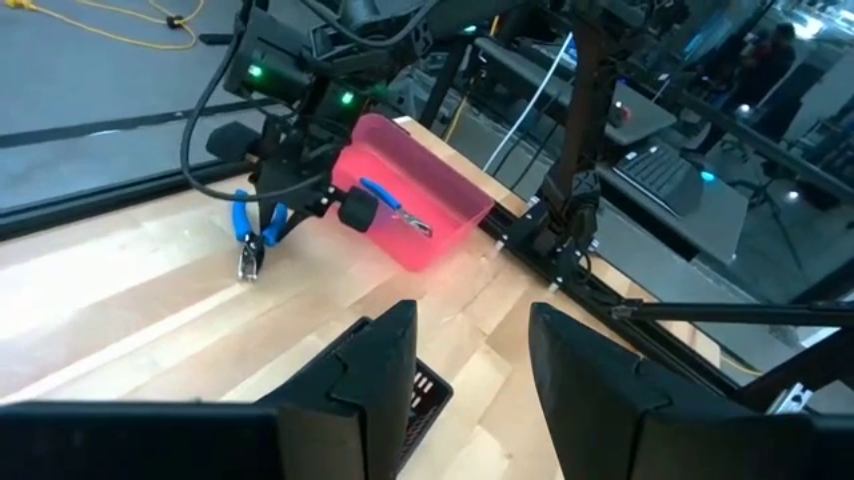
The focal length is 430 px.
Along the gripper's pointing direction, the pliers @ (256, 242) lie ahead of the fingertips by 35.2cm.
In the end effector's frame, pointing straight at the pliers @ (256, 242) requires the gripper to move down.
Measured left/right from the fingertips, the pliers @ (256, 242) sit 20.4cm to the left.
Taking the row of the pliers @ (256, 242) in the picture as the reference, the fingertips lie below it.
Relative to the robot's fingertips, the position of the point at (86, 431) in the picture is lower.
